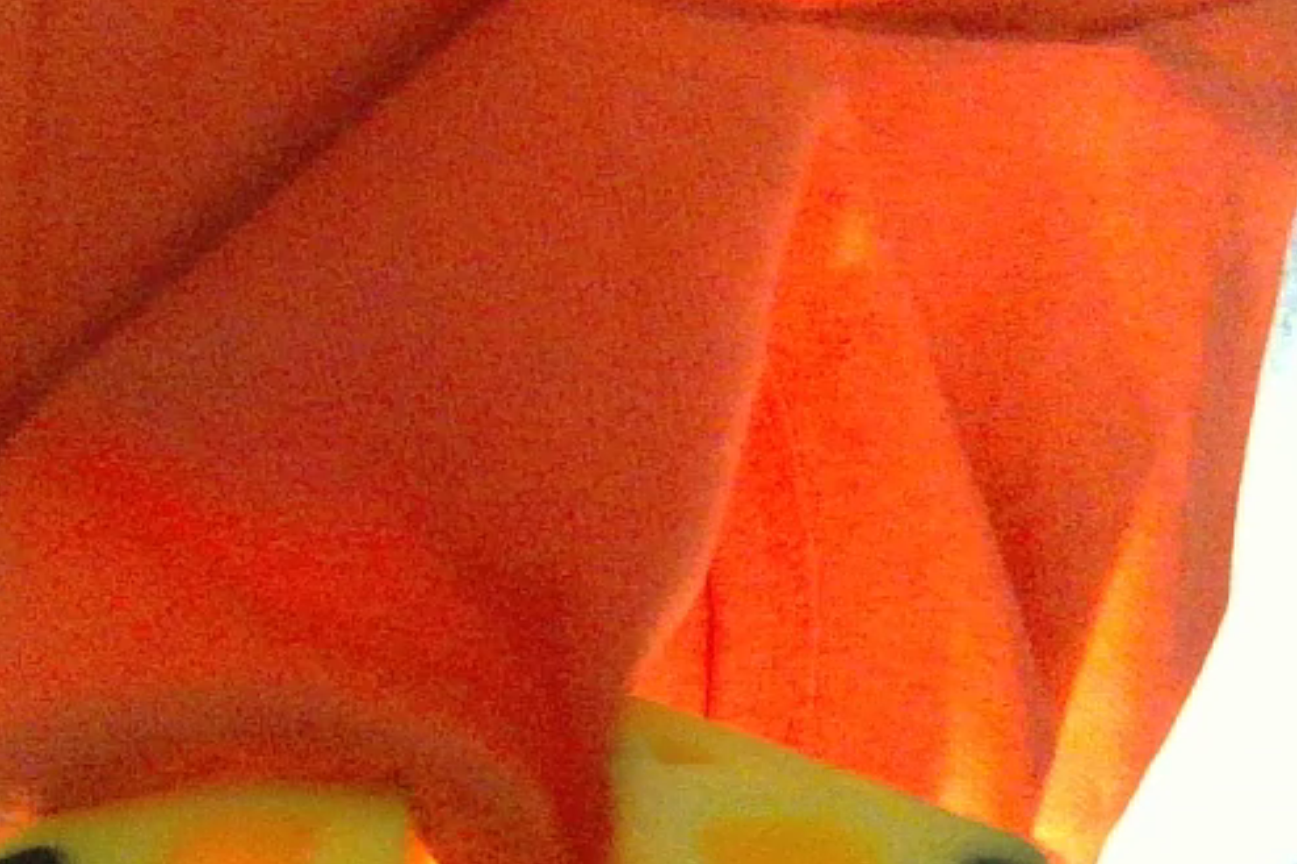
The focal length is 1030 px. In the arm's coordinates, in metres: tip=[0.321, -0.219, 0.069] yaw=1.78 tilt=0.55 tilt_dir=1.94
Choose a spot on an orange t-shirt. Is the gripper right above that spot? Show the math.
Orange t-shirt: at (450, 350)
Going straight down, the gripper lands at: (329, 528)
Offset right in the picture: about 0.006 m
Offset up in the picture: about 0.032 m
Picture right, in the arm's axes = (cos(yaw), sin(yaw)) = (cos(1.78), sin(1.78)) = (-0.208, 0.978)
Picture up, in the arm's axes = (-sin(yaw), cos(yaw)) = (-0.978, -0.208)
Move = offset right * picture right + offset up * picture up = 0.006 * (-0.208, 0.978) + 0.032 * (-0.978, -0.208) = (-0.033, -0.001) m
New position = tip + move = (0.321, -0.219) + (-0.033, -0.001) = (0.288, -0.220) m
Length of the move = sqrt((-0.033)^2 + (-0.001)^2) = 0.033 m
Lined up (within 0.02 m)? 0.033 >= 0.02, so no
